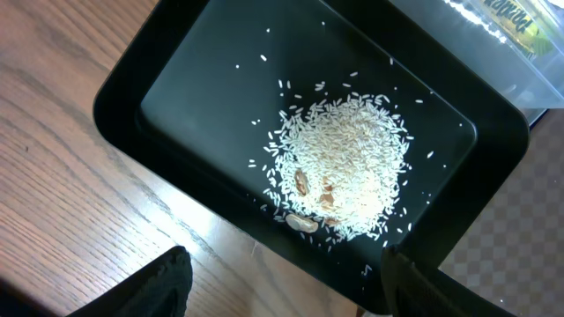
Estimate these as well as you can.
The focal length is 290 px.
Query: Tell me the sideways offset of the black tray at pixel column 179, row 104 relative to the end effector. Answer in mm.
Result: The TCP must translate sideways to align with the black tray at pixel column 179, row 104, by 82 millimeters to the left.
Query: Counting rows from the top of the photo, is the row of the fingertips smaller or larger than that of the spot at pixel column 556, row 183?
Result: The row number is larger for the fingertips.
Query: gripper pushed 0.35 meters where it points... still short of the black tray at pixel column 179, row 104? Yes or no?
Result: no
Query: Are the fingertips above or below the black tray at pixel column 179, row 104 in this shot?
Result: The fingertips appear below the black tray at pixel column 179, row 104 in the shot.
